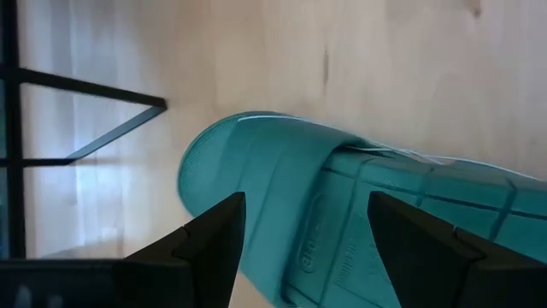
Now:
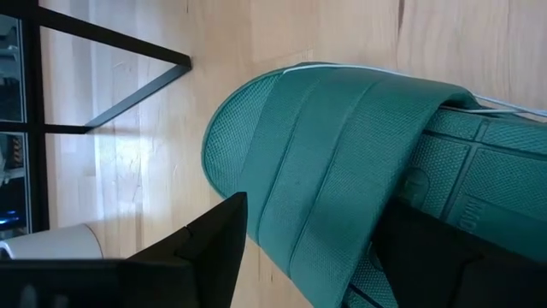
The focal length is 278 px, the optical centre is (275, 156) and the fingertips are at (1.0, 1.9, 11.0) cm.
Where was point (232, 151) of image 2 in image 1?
[201, 180]
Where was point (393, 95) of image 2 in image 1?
[307, 141]
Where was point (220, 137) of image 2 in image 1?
[192, 168]
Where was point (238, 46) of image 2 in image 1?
[206, 91]
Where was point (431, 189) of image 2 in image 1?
[332, 212]
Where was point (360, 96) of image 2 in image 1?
[287, 140]
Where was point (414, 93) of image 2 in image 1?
[319, 141]
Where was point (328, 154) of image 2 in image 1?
[267, 183]
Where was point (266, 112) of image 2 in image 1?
[226, 149]
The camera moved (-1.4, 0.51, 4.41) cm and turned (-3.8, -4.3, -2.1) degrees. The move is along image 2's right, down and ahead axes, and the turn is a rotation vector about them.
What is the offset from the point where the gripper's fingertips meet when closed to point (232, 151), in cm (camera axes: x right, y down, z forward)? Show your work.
Match in image 1: (201, 180)
Lens distortion: small
Without the rotation = (201, 180) rotated by (3.8, 4.3, 2.1) degrees = (223, 159)
Parallax in x = 223 - 232 = -9 px, too small to triangulate
Estimated depth ~ 18.0 cm
Right of the camera = (x - centre x) * depth / focal length = (232 - 275) * 18.0 / 278 = -2.8 cm
Down from the camera = (y - centre y) * depth / focal length = (151 - 156) * 18.0 / 278 = -0.3 cm
From the fingertips = (right, down, depth) - fingertips = (-2.8, -0.3, 18.0) - (1.0, 1.9, 11.0) = (-3.8, -2.2, 7.0) cm
Between the fingers? no
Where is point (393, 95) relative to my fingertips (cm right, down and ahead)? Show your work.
Match in image 1: (307, 141)
Lens distortion: small
Without the rotation = (307, 141) rotated by (3.8, 4.3, 2.1) degrees = (329, 124)
Parallax in x = 329 - 393 = -64 px
Pixels from centre = 329 - 275 = 54 px
Depth = (focal length * move right - pixels from centre * move ahead) / parallax = (278 * (-1.4) - 54 * 4.41) / (-64) = (-389.2 - 238.14) / (-64) = -627.34 / (-64) = 9.8 cm
Right of the camera = (x - centre x) * depth / focal length = (393 - 275) * 9.8 / 278 = 4.2 cm
Down from the camera = (y - centre y) * depth / focal length = (95 - 156) * 9.8 / 278 = -2.2 cm
From the fingertips = (right, down, depth) - fingertips = (4.2, -2.2, 9.8) - (1.0, 1.9, 11.0) = (3.2, -4.1, -1.2) cm
Between the fingers? no
